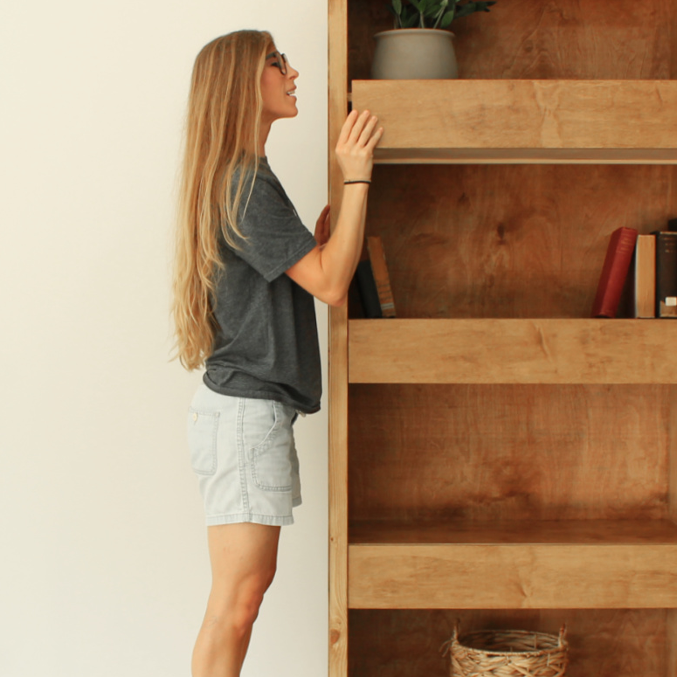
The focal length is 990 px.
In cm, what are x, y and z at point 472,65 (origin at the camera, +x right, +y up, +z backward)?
(32, 66, -239)

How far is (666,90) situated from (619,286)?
1.44ft

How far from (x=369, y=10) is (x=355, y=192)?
64cm

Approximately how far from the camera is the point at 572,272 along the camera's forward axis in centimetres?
239

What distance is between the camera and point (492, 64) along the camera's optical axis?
238 centimetres

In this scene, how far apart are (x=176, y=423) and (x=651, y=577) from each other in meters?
1.19

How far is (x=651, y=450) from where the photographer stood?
2401mm

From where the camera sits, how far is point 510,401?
7.91 ft

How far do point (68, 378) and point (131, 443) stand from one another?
0.22 metres

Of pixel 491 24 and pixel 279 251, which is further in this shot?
pixel 491 24

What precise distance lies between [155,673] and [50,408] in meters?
0.71

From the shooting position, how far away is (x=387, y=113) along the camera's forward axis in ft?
6.63

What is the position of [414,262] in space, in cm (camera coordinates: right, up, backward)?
(19, 18, -240)

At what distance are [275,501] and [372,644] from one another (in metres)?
0.64

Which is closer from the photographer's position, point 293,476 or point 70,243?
point 293,476

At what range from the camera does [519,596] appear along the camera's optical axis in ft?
6.82

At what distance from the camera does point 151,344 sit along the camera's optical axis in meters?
2.48

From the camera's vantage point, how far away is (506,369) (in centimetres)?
207

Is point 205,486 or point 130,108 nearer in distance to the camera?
point 205,486

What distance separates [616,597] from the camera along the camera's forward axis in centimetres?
207

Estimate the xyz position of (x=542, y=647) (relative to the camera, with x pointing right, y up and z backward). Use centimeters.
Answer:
(49, -74, -234)
